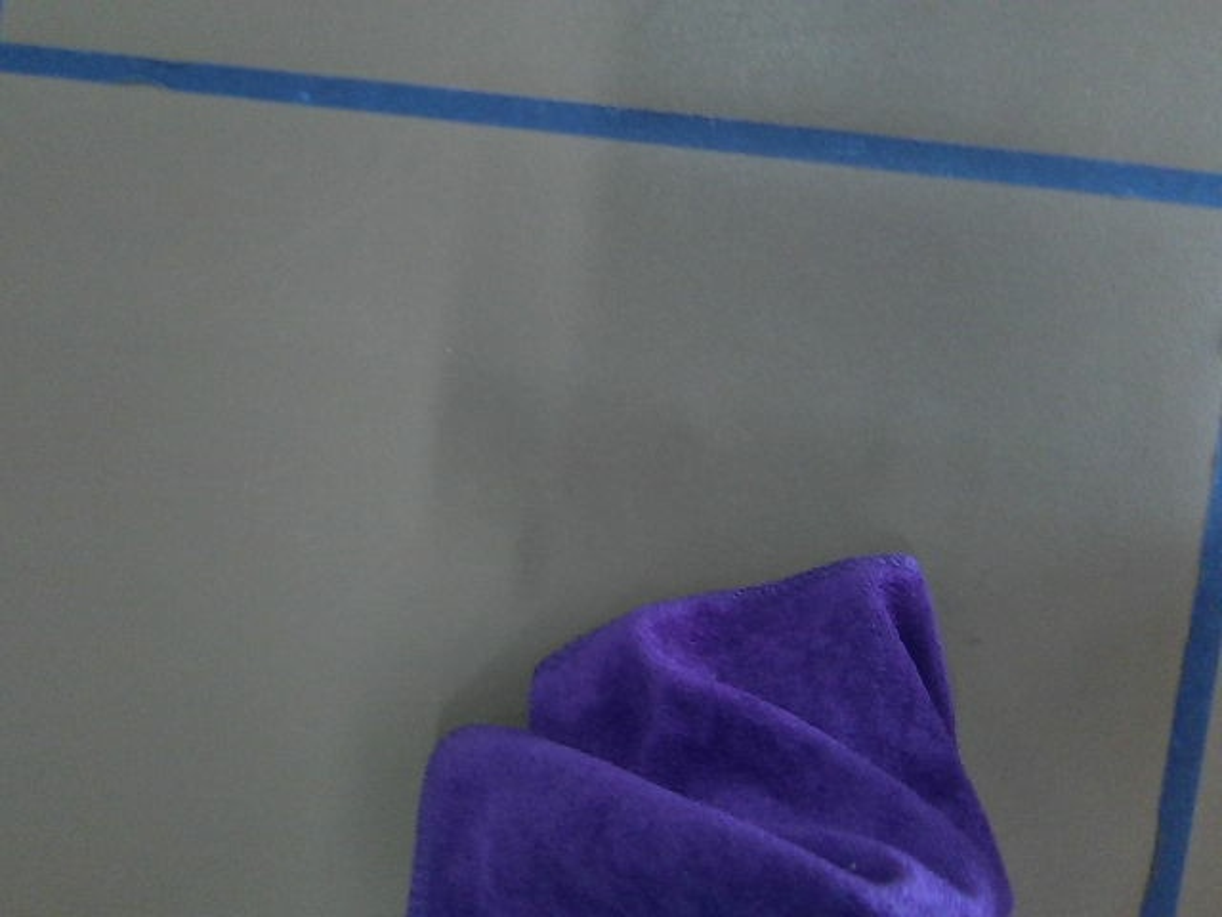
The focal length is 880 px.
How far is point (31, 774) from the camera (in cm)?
28.0
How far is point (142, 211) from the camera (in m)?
0.277
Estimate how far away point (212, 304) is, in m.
0.275
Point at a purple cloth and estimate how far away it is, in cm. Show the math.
Position in the image: (736, 753)
Edge pixels: (449, 736), (953, 736)
Size in pixels = 953 − 449 = 504 px
Actual size ≈ 13.6 cm
Distance = focal length × actual size / size in pixels = 880 × 13.6 / 504 = 23.7 cm
